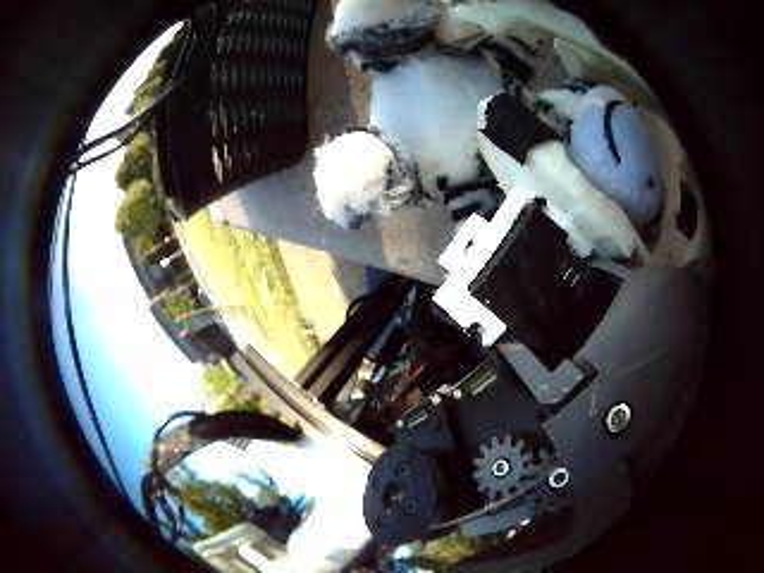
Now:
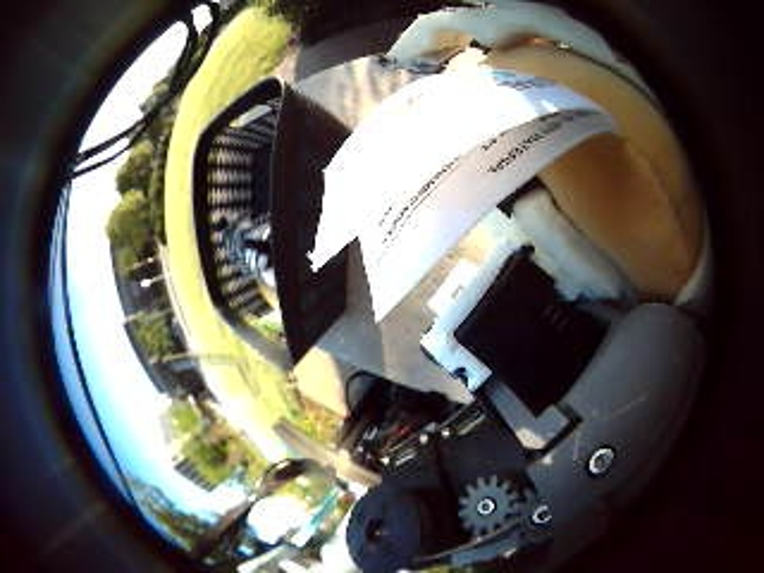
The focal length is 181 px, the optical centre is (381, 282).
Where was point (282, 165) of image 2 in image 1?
moved
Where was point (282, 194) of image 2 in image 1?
moved
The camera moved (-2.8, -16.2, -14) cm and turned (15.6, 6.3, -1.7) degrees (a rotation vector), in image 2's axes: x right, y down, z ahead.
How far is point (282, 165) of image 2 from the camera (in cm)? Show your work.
In image 1: it moved, so can't triangulate
Depth ≈ 12.0 cm
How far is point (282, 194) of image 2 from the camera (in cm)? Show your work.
In image 1: it moved, so can't triangulate
Depth ≈ 13.2 cm
